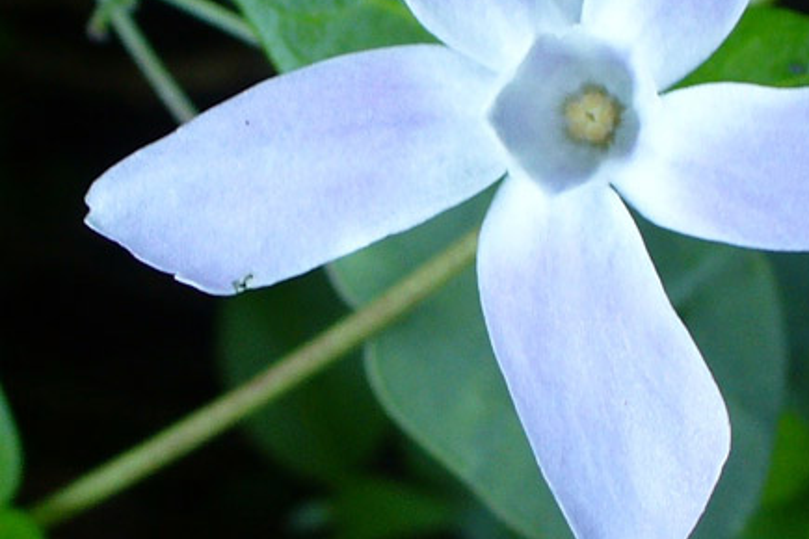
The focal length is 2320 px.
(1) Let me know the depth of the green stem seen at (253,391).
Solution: approx. 12.0cm
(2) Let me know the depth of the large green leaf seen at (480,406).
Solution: approx. 12.4cm
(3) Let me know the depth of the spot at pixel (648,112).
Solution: approx. 10.8cm
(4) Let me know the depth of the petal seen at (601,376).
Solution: approx. 10.3cm
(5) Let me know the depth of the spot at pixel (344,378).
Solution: approx. 15.7cm
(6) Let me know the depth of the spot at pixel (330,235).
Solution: approx. 10.2cm
